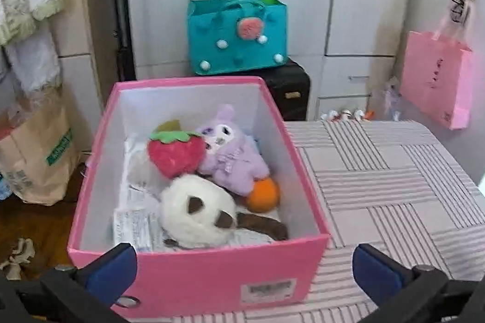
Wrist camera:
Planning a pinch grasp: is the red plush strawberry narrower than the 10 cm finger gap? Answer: yes
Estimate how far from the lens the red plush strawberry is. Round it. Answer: 35 cm
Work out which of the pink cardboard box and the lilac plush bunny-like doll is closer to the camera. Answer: the pink cardboard box
